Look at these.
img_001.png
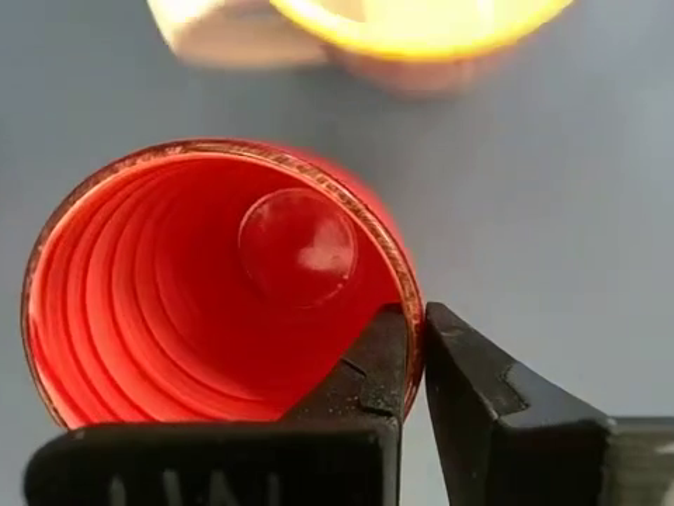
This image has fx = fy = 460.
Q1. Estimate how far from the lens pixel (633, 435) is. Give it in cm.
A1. 3.3 centimeters.

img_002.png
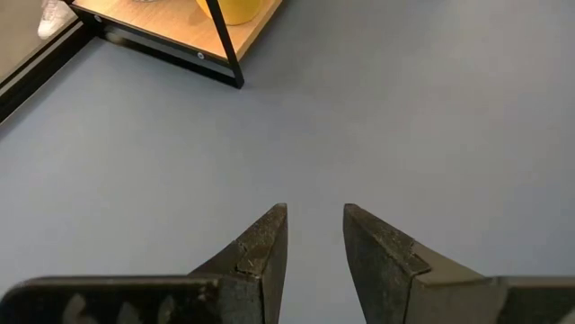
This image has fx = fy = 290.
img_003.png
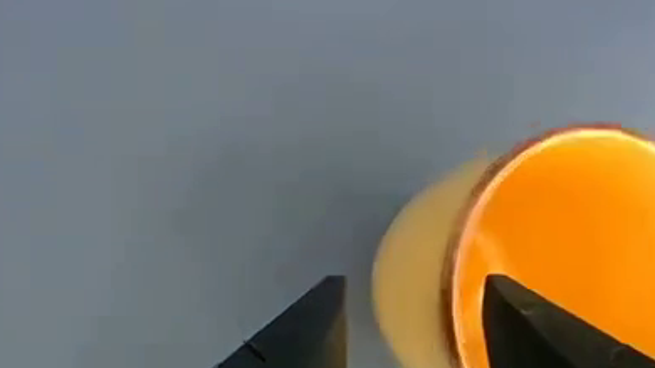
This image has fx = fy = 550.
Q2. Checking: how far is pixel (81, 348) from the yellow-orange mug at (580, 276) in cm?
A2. 17.3 centimeters.

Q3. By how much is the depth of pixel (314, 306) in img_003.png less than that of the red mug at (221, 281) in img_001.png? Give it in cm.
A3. 6.4 centimeters.

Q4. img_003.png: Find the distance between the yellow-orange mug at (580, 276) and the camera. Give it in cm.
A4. 17.2 centimeters.

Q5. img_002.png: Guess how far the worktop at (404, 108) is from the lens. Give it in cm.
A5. 31.3 centimeters.

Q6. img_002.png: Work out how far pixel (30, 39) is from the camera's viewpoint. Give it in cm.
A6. 33.6 centimeters.

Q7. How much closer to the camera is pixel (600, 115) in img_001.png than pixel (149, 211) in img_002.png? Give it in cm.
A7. 8.5 centimeters.

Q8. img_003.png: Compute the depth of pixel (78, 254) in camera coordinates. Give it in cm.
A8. 19.8 centimeters.

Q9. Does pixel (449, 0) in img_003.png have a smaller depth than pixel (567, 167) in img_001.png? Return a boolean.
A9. False

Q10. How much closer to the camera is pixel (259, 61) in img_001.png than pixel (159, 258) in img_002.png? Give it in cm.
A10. 4.8 centimeters.

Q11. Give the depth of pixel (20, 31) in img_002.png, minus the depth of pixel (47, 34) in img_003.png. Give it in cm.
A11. 13.7 centimeters.

